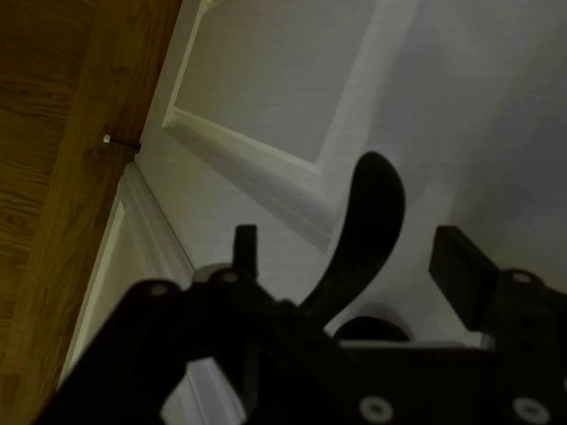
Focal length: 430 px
**Point to the black lever handle.**
[371, 227]

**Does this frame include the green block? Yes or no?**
no

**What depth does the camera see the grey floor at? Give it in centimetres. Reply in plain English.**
I don't see a grey floor.

**please estimate depth for the point at [455, 153]
Give it in centimetres. Reply in plain English.**
The distance from the camera to the point at [455, 153] is 20.1 cm.

